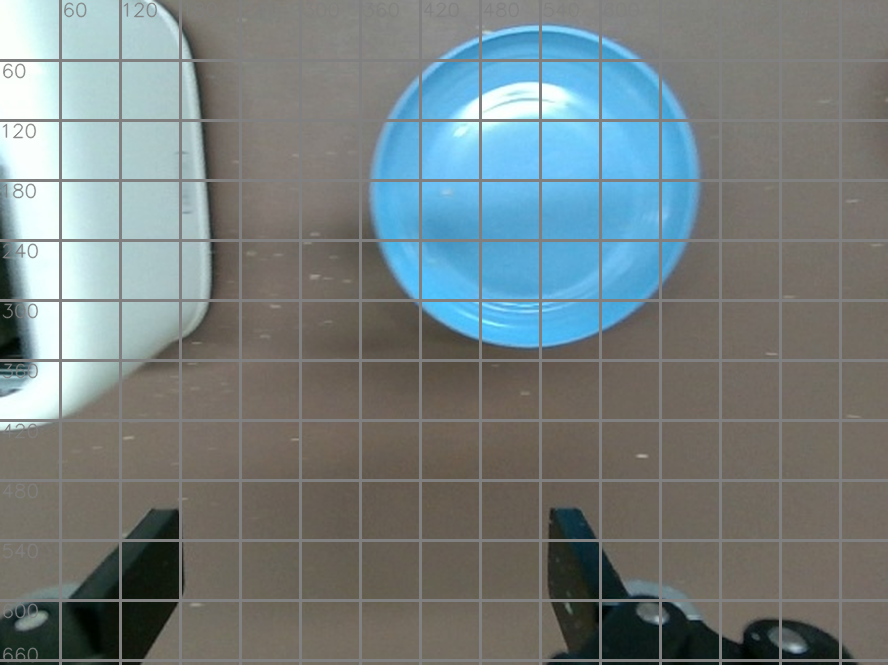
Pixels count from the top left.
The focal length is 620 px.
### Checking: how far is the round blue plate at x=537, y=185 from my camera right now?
about 399mm

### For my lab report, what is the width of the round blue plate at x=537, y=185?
about 198mm

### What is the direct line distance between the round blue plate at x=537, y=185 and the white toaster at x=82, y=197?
about 261mm

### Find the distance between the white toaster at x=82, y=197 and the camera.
about 278mm

